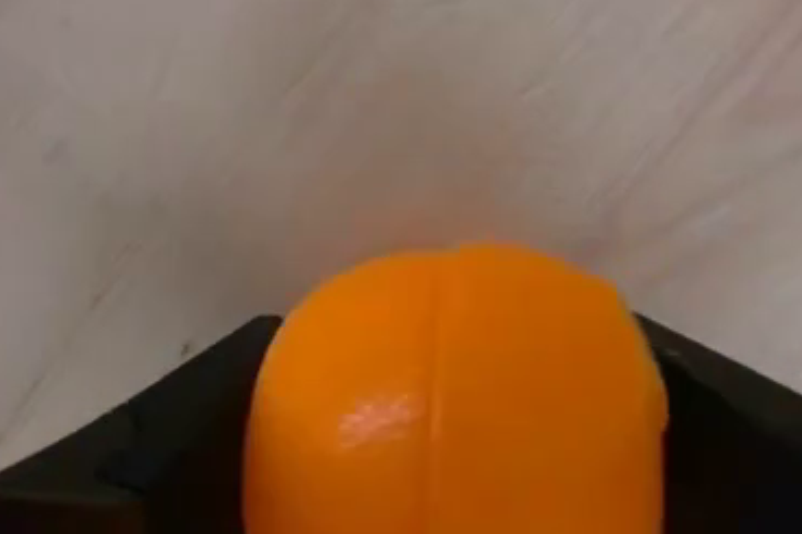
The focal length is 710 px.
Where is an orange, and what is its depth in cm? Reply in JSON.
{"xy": [458, 417], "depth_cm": 7.1}
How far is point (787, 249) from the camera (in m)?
0.115
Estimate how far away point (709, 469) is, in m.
0.072
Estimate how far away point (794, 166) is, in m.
0.112
